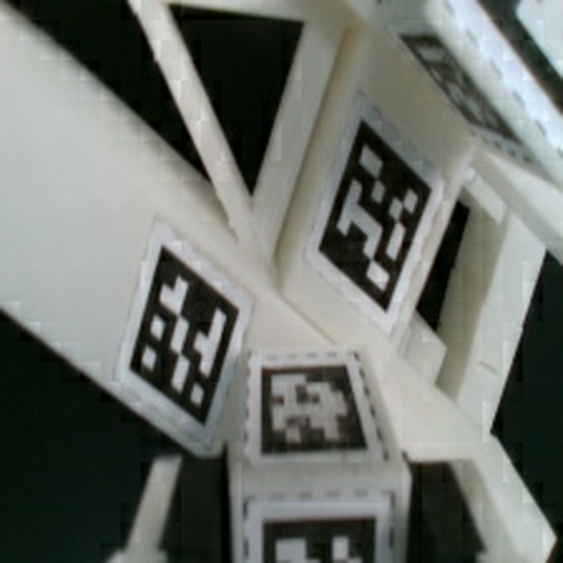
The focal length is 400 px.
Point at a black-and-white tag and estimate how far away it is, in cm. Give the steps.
Position in the image: (189, 320)
Opposite edges: (129, 323), (238, 354)
Span in pixels = sqrt((238 - 129)^2 + (354 - 323)^2) = 113 px
Real span ≈ 2.6 cm
Depth = focal length * real span / span in pixels = 400 * 2.6 / 113 = 9.2 cm
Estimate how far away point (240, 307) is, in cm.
9.5
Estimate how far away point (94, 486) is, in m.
0.194
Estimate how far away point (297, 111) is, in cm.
9.6
